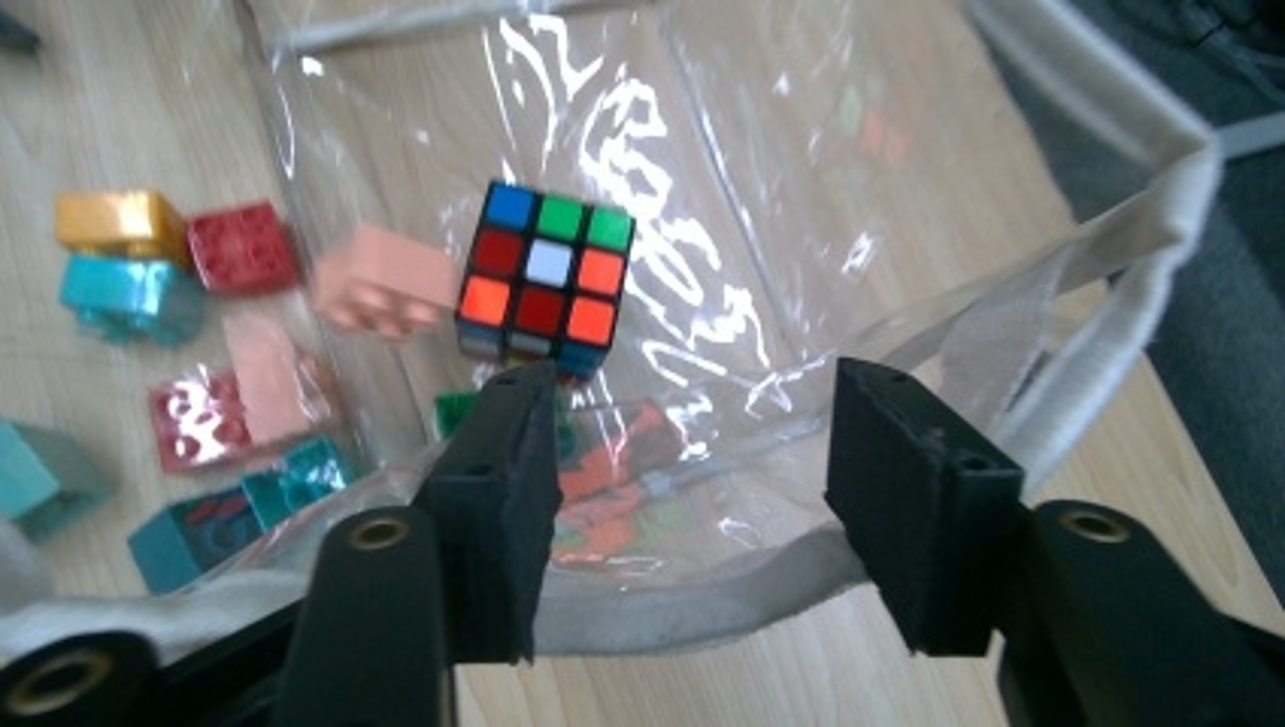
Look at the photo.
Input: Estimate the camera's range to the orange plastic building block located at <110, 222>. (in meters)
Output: 0.230
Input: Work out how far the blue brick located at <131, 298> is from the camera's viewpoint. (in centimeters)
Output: 22.6
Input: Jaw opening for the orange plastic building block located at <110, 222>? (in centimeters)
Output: 2.4
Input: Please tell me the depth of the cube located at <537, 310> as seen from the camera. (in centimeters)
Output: 23.1
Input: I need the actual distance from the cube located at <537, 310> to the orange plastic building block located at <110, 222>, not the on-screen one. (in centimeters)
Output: 15.3
